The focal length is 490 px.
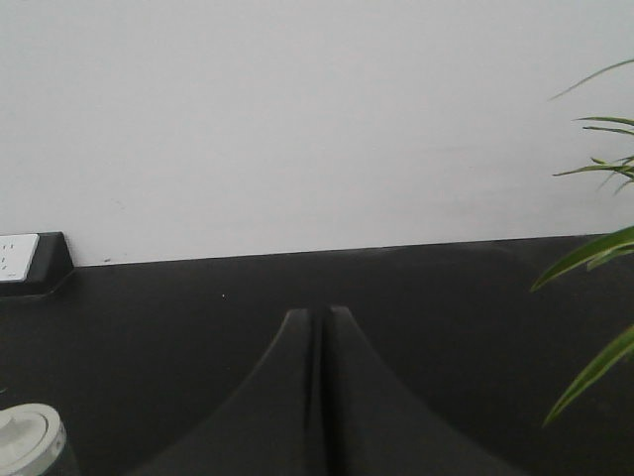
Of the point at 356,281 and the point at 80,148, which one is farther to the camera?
the point at 80,148

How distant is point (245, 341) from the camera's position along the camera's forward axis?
1.891 feet

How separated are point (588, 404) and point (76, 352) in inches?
21.70

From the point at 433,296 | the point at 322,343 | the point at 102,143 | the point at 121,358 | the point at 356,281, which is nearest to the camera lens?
the point at 322,343

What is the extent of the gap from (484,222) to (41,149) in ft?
2.336

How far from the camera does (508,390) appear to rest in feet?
1.609

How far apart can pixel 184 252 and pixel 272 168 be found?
0.701ft

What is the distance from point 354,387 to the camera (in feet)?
0.275

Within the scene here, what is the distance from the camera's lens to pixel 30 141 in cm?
76.0

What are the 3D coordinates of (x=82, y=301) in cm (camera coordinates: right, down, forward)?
(-32.0, 11.9, 68.2)

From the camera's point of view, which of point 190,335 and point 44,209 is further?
point 44,209

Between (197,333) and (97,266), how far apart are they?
0.316 meters

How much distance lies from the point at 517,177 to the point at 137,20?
24.07 inches

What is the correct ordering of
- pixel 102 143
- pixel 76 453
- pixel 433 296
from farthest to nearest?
pixel 102 143
pixel 433 296
pixel 76 453

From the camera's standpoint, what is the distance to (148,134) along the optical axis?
0.755 m

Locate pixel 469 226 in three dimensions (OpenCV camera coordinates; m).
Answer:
(0.254, 0.019, 0.831)

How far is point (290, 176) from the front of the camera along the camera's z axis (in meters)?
0.784

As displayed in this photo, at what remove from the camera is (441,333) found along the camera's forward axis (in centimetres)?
57.7

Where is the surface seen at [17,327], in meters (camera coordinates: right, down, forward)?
(-0.384, 0.145, 0.640)

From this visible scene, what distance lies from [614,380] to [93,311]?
0.616 m

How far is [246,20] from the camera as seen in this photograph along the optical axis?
68.9 centimetres

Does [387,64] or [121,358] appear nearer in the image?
[121,358]

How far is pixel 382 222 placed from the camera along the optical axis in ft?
2.691
